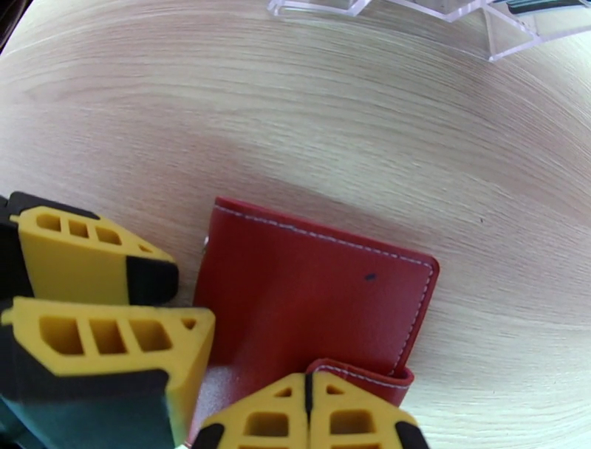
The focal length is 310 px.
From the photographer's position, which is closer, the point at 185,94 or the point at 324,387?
the point at 324,387

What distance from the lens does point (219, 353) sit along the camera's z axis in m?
0.098

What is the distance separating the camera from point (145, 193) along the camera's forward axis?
0.355ft

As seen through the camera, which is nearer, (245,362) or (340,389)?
(340,389)

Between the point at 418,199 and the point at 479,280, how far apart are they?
40 millimetres

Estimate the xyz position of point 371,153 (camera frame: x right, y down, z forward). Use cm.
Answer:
(2.3, -2.6, 10.2)

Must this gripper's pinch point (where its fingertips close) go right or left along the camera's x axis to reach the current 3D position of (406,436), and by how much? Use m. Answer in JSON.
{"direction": "right", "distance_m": 0.020}

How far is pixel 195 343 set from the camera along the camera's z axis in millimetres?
71

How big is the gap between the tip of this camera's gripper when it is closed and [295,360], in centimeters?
1.1

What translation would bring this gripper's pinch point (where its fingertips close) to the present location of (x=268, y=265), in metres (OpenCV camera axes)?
(-0.013, -0.039, 0.005)

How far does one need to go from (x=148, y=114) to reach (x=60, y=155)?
5.8cm

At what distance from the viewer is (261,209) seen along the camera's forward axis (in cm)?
9.5

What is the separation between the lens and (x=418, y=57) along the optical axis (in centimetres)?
9.7

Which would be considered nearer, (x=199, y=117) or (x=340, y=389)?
(x=340, y=389)

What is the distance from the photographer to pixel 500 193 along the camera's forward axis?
10.0 cm

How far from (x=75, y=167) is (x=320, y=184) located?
112 mm

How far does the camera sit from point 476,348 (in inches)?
4.16

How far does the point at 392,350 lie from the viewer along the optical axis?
0.095 meters

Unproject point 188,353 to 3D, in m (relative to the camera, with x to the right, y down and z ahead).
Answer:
(-0.028, 0.029, 0.066)

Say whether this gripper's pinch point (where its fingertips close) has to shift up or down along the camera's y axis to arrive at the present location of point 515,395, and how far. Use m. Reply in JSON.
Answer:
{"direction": "down", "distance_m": 0.031}

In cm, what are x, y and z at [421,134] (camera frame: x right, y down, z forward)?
(4.1, -3.4, 10.0)

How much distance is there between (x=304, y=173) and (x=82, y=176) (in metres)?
0.100

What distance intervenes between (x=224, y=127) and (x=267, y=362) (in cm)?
8.3

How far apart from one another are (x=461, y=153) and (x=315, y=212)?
2.28 inches

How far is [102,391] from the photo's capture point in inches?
1.60
